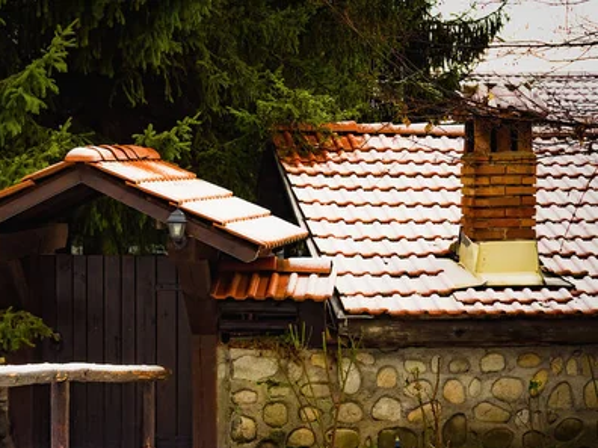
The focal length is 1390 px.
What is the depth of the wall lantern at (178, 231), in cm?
1070.3
